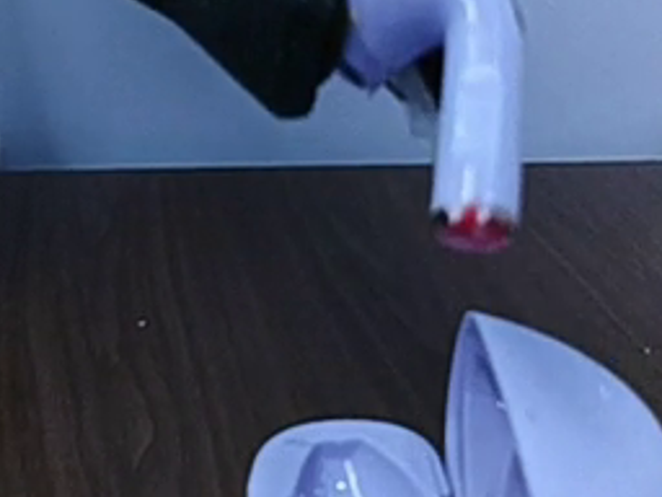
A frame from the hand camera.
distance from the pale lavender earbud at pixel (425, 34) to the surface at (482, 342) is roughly 34 mm
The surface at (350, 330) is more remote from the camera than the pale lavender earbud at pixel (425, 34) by 458 mm.
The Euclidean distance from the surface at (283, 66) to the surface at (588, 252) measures 607 mm.
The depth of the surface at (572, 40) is 800 mm.
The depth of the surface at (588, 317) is 570 mm.
